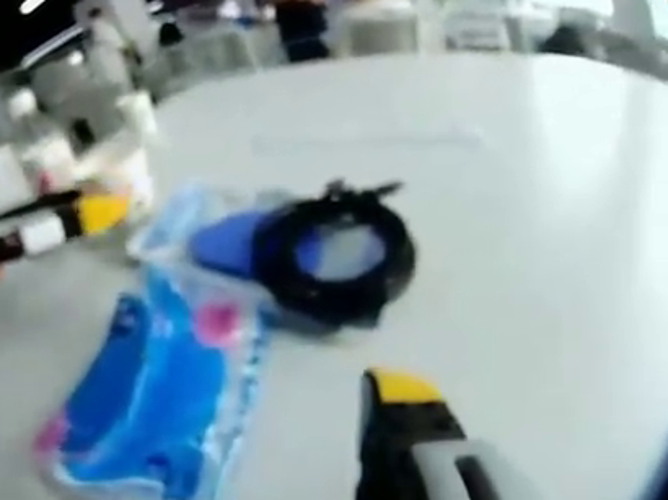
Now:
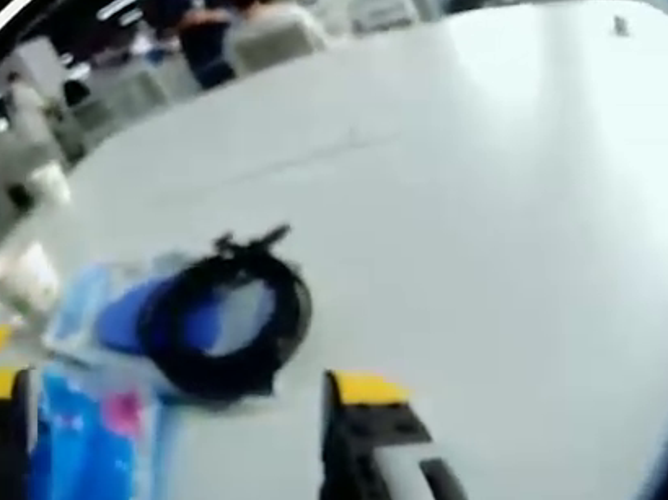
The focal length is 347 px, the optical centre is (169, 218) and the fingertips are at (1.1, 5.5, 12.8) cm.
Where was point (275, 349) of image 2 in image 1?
[384, 286]
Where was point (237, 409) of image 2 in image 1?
[331, 341]
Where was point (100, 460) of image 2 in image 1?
[184, 370]
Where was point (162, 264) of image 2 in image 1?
[264, 198]
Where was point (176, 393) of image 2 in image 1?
[277, 312]
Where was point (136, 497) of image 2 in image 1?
[220, 415]
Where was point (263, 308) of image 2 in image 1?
[370, 250]
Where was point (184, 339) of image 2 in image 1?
[294, 261]
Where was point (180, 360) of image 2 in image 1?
[288, 279]
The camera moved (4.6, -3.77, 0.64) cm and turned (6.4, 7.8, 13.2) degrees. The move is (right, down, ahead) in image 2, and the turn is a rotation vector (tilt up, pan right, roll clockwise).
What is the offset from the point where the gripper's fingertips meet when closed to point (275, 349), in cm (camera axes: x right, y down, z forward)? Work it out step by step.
Match in image 1: (384, 286)
Lens distortion: too large to triangulate
Depth by eye ≈ 15.9 cm
Right of the camera ≈ 5.3 cm
Down from the camera ≈ 6.5 cm
From the fingertips = (right, down, depth) - fingertips = (5.3, 6.5, 15.9) - (1.1, 5.5, 12.8) = (4.2, 1.0, 3.1) cm
If I closed now, would that point be between the fingertips? no
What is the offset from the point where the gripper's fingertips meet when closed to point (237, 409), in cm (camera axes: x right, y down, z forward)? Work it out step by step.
Match in image 1: (331, 341)
Lens distortion: too large to triangulate
Depth by eye ≈ 16.7 cm
Right of the camera ≈ 3.7 cm
Down from the camera ≈ 10.5 cm
From the fingertips = (right, down, depth) - fingertips = (3.7, 10.5, 16.7) - (1.1, 5.5, 12.8) = (2.6, 5.0, 3.9) cm
If I closed now, would that point be between the fingertips? no
